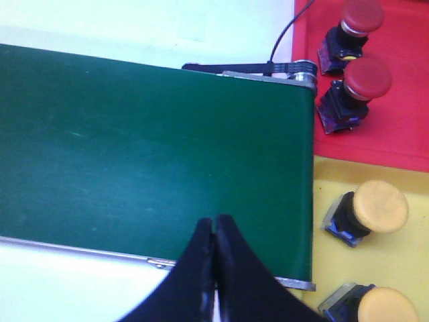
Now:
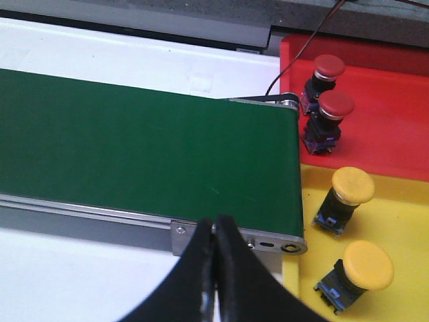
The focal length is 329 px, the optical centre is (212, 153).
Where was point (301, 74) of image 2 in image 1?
[323, 13]
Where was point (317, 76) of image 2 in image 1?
[344, 28]
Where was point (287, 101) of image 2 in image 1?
[301, 74]
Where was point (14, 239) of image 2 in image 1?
out of view
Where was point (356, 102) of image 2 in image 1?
[389, 54]
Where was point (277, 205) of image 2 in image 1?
[281, 236]
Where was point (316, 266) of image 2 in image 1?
[322, 279]
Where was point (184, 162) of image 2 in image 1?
[162, 175]
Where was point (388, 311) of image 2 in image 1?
out of view
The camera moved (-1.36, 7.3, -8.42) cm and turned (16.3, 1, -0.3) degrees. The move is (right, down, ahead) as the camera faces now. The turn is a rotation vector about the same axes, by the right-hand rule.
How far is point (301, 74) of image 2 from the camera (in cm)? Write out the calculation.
Match in image 1: (323, 13)
Lens distortion: small
Without the rotation = (323, 13) rotated by (-16.3, -1, 0.3) degrees = (309, 115)
Shift in y = 115 - 74 = 41 px
Pixels from centre = 115 - 153 = -38 px
Depth = (focal length · move down - pixels from centre · move ahead) / shift = (329 · 7.3 - (-38) · (-8.42)) / 41 = (2401.7 - 319.96) / 41 = 2081.74 / 41 = 50.8 cm
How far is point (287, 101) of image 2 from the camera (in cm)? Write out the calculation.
Match in image 1: (301, 74)
Lens distortion: small
Without the rotation = (301, 74) rotated by (-16.3, -1, 0.3) degrees = (293, 170)
Shift in y = 170 - 101 = 69 px
Pixels from centre = 170 - 153 = 17 px
Depth = (focal length · move down - pixels from centre · move ahead) / shift = (329 · 7.3 - 17 · (-8.42)) / 69 = (2401.7 - (-143.14)) / 69 = 2544.84 / 69 = 36.9 cm
